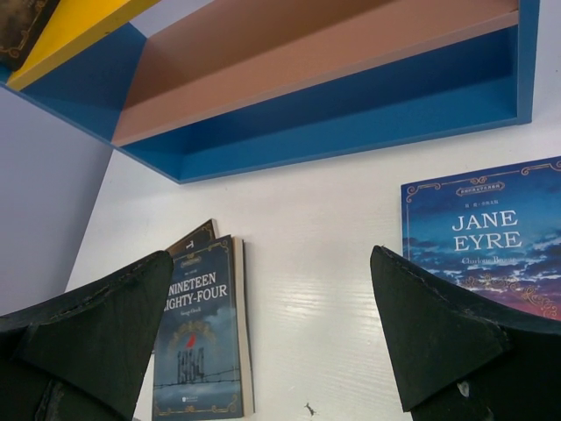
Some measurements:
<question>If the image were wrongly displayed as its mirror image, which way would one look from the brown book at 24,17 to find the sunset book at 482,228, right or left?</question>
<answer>left</answer>
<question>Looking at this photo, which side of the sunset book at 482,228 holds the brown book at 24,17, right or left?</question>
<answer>left</answer>
